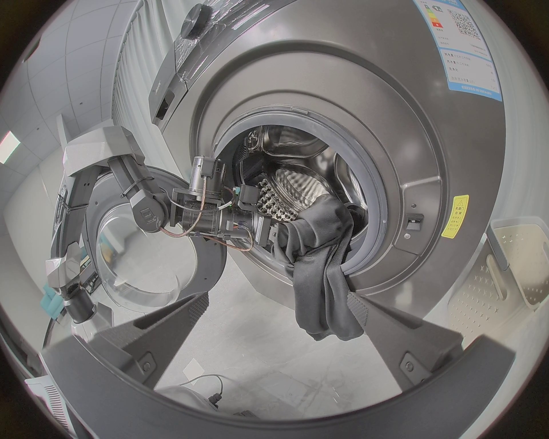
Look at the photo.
Point (x=145, y=268) is further than point (x=307, y=239) by how much? -> Compared with point (x=307, y=239), point (x=145, y=268) is farther from the lens by 6.7 centimeters.
From point (x=307, y=239), how far is point (x=258, y=164)? -> The distance separating point (x=307, y=239) and point (x=258, y=164) is roughly 37.1 centimeters.
What depth would a depth sensor at the camera report for point (x=331, y=230)? -> Seen from the camera, point (x=331, y=230) lies at a depth of 26.6 centimeters.
For point (x=236, y=327) and point (x=186, y=153), which is farther from the camera? -> Between point (x=236, y=327) and point (x=186, y=153), the greater distance from the camera belongs to point (x=236, y=327).
Please report the distance between the lens and point (x=258, y=164). -> As far as I can tell, point (x=258, y=164) is 52.2 centimeters from the camera.
Does point (x=187, y=242) sit beyond the 20 centimeters mark from the camera? -> Yes.
What is the true 3D distance from point (x=331, y=230) to point (x=236, y=327)? -> The straight-line distance between point (x=331, y=230) and point (x=236, y=327) is 58.1 centimeters.
How far do you reckon point (x=187, y=242) is from point (x=186, y=153)? -> The 3D distance between point (x=187, y=242) and point (x=186, y=153) comes to 21.5 centimeters.
